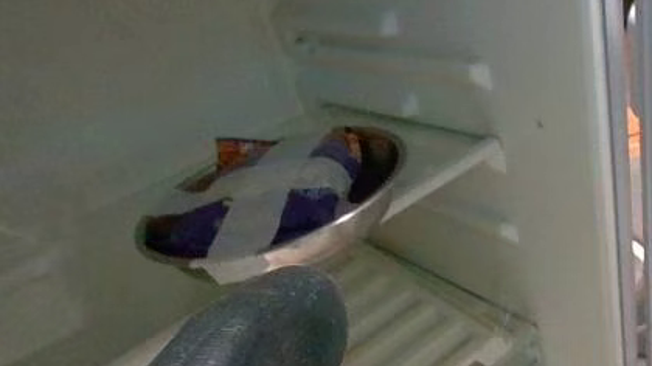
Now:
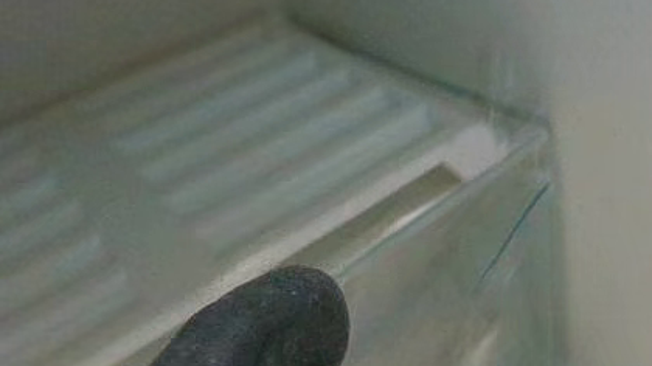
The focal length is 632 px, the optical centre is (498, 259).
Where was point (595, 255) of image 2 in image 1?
out of view
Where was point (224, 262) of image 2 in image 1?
out of view
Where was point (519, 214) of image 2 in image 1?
out of view
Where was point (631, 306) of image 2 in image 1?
out of view
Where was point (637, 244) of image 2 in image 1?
out of view
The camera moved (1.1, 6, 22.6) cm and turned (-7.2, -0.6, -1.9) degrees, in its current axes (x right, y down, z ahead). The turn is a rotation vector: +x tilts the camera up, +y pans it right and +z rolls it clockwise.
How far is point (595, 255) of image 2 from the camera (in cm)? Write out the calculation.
Match in image 1: out of view, so can't triangulate
Depth by eye ≈ 37.6 cm
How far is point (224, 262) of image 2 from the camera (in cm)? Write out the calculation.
Match in image 1: out of view, so can't triangulate
Depth by eye ≈ 24.8 cm
